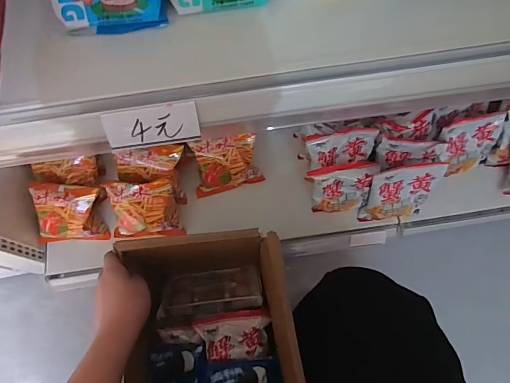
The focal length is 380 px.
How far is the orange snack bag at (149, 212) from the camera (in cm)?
72.9
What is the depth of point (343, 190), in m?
0.697
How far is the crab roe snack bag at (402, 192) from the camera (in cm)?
70.1
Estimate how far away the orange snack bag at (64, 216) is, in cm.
73.7
